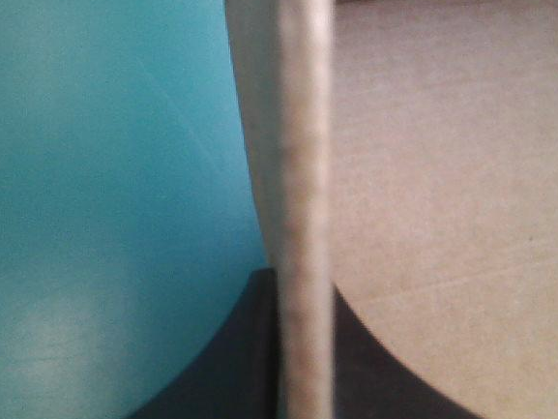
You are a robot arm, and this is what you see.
Question: Estimate depth: pixel [160, 212].
Answer: From where the picture was taken, pixel [160, 212] is about 28.9 cm away.

Question: Does pixel [131, 26] sit beyond the 14 cm mark from the camera? (yes/no)
Answer: Yes.

Question: Guess how far pixel [20, 41] is from the lens.
Answer: Seen from the camera, pixel [20, 41] lies at a depth of 29.9 cm.

Question: How far is pixel [463, 345] from me, looking through this camera?
Answer: From the lens, pixel [463, 345] is about 18.5 cm away.

Question: Could you estimate how far pixel [423, 299] is from the camera?
Answer: Pixel [423, 299] is at a depth of 18.2 cm.

Question: What's the range from the camera to pixel [440, 243]?
Answer: In camera coordinates, pixel [440, 243] has a depth of 18.1 cm.

Question: Tell me if pixel [460, 107] is nearer to the camera than 38 cm. (yes/no)
Answer: Yes.

